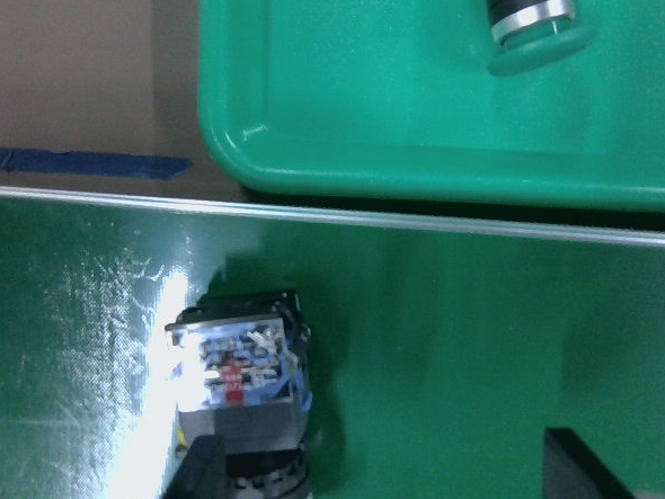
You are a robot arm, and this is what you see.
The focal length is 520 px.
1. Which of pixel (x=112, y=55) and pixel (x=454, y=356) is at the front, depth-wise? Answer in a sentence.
Of pixel (x=112, y=55) and pixel (x=454, y=356), nearest the camera position is pixel (x=454, y=356).
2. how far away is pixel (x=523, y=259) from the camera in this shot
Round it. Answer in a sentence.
Pixel (x=523, y=259) is at a depth of 16 cm.
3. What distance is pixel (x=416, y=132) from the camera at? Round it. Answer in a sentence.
The z-distance from the camera to pixel (x=416, y=132) is 22 cm.
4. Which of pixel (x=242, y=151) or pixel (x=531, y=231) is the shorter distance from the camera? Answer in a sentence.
Looking at pixel (x=242, y=151) and pixel (x=531, y=231), the camera sits closer to pixel (x=531, y=231).
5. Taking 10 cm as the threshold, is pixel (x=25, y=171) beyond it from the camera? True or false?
true
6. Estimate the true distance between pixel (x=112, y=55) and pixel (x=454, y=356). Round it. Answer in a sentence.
The estimated distance from pixel (x=454, y=356) to pixel (x=112, y=55) is 19 cm.
